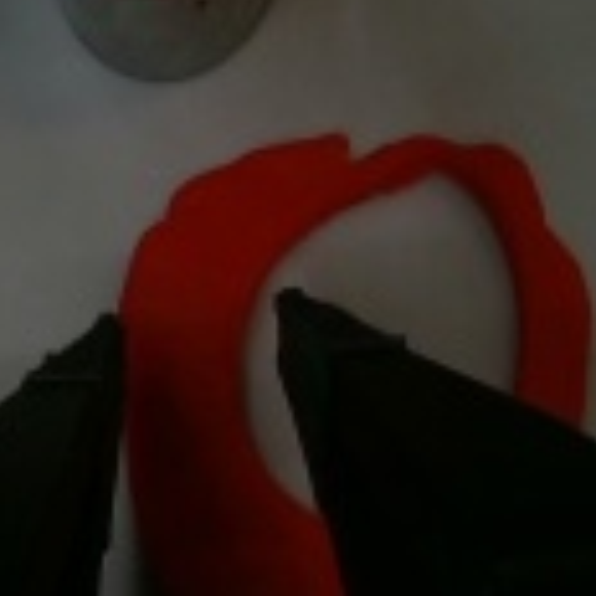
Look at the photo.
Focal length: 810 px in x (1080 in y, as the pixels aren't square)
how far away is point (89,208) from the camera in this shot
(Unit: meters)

That's 0.179 m.

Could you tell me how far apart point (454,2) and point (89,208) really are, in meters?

About 0.093 m, straight-line.

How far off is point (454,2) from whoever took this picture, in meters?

About 0.192 m.

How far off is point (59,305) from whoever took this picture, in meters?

That's 0.175 m.

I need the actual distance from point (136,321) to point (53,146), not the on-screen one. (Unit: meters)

It comes to 0.040 m.

